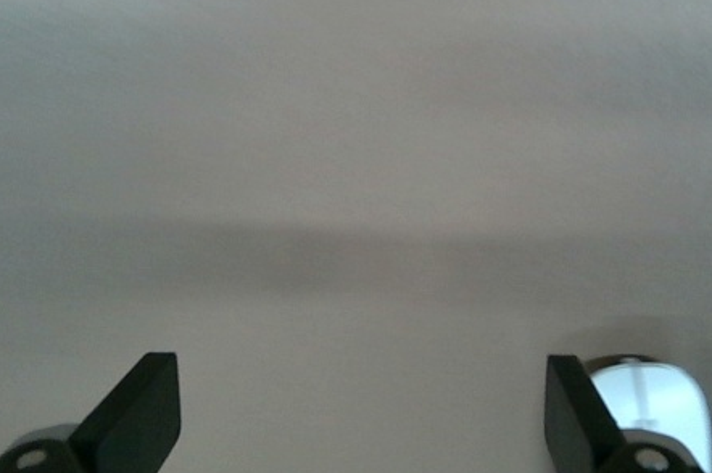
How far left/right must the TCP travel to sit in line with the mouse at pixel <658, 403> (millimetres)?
Estimate: 118 mm to the right.
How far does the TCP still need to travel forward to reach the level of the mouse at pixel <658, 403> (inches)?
Around 3.7 in forward.
